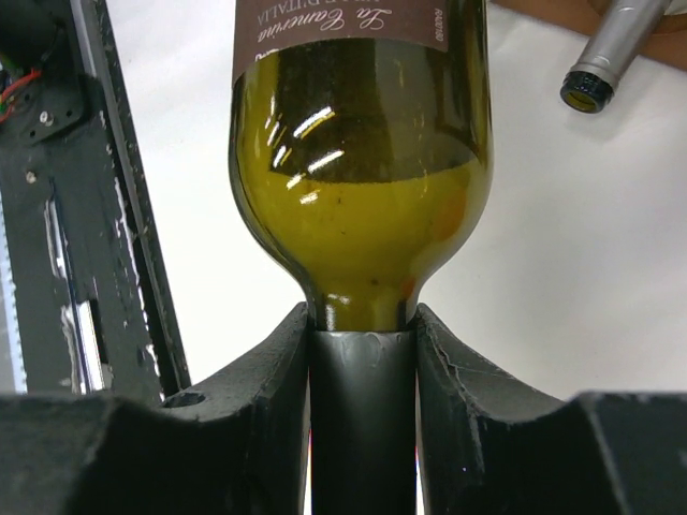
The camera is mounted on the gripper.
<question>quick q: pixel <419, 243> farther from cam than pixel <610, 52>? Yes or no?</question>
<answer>No</answer>
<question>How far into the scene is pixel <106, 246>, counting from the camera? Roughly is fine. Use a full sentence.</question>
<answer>The camera sees pixel <106, 246> at a depth of 38 cm.</answer>
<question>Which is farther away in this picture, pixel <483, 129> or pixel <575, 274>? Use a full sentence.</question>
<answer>Between pixel <575, 274> and pixel <483, 129>, the one that lies farther from the camera is pixel <575, 274>.</answer>
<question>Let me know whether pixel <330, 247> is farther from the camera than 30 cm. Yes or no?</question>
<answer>No</answer>
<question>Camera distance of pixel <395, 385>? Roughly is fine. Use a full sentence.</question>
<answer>From the lens, pixel <395, 385> is about 11 cm away.</answer>
